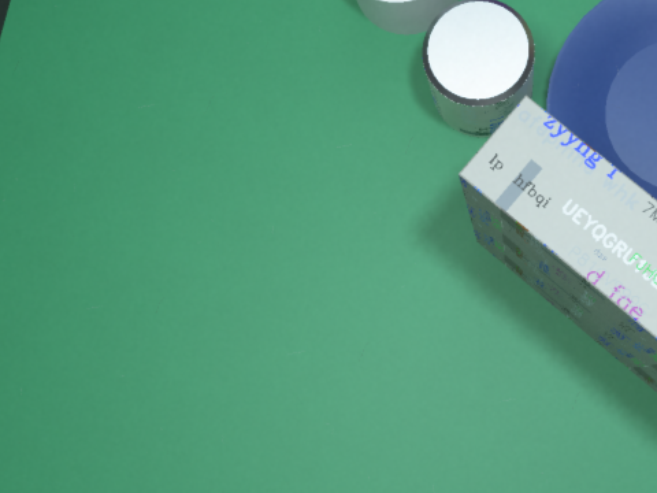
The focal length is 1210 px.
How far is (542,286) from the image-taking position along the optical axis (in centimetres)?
79.1

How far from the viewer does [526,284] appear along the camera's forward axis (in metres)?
0.867

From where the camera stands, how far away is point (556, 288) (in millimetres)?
727

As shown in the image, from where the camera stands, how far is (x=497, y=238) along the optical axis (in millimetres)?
735

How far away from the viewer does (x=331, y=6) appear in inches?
35.94

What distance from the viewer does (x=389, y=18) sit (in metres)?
0.866
